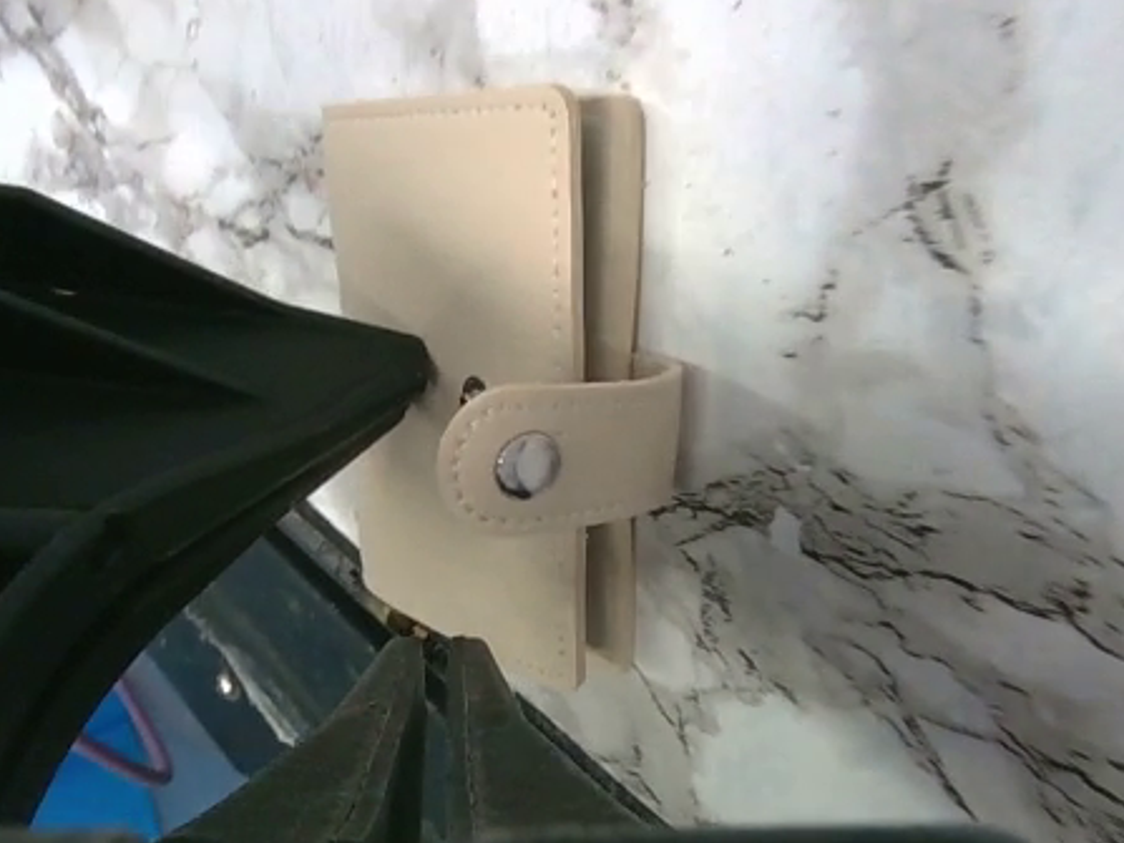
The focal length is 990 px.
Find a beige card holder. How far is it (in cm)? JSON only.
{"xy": [484, 207], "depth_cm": 16.2}
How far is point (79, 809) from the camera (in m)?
0.50
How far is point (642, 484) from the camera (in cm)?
15.4
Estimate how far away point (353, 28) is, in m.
0.20
